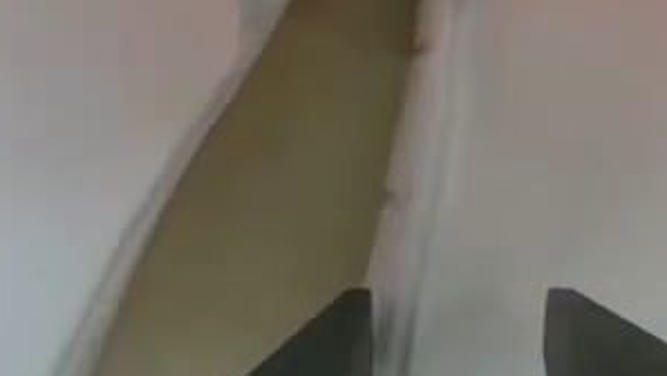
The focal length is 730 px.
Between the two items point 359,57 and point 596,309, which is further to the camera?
point 359,57

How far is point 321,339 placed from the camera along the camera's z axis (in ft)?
0.283

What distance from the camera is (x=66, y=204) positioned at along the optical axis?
0.134 metres

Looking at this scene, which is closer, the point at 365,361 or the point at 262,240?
the point at 365,361

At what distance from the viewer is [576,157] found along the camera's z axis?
0.138 metres

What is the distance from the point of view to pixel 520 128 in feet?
0.450

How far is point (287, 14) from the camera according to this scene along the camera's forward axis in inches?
5.32

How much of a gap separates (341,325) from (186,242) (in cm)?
5.8

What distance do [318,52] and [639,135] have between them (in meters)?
0.064

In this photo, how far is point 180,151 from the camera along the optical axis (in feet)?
0.443

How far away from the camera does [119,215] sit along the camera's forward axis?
0.135 meters

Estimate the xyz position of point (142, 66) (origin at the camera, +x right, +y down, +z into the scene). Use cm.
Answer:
(-3.3, -2.1, 13.0)

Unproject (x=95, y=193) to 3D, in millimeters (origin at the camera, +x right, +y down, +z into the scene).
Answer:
(-42, 1, 134)

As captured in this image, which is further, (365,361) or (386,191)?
(386,191)

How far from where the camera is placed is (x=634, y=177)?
0.138 meters

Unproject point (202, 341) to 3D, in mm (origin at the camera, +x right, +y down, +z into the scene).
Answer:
(-25, 30, 144)

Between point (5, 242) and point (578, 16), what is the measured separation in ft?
0.369

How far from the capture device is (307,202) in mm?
141

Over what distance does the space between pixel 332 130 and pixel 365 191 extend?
0.043 feet

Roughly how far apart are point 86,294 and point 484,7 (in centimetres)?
9.0

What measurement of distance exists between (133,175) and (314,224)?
0.034 meters
